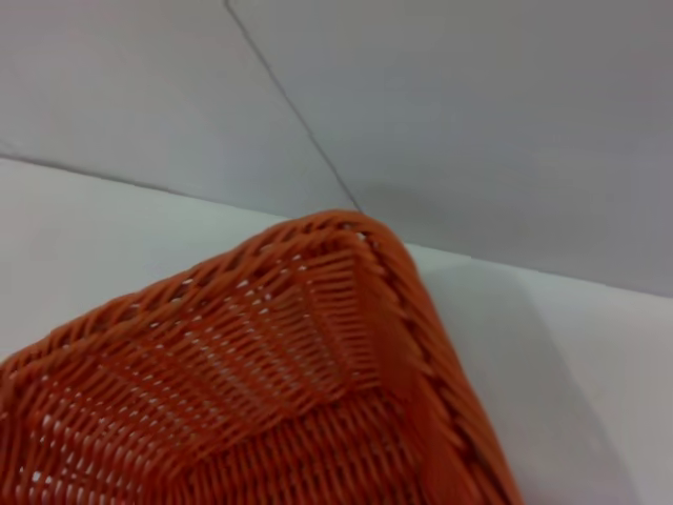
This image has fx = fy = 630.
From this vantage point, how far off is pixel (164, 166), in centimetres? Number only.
43.7
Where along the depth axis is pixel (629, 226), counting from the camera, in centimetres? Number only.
25.0
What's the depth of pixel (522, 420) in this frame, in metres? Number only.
0.285
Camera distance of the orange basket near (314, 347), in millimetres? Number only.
299
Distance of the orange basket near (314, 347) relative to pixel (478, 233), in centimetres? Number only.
9.7
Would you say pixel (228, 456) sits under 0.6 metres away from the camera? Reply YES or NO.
YES.
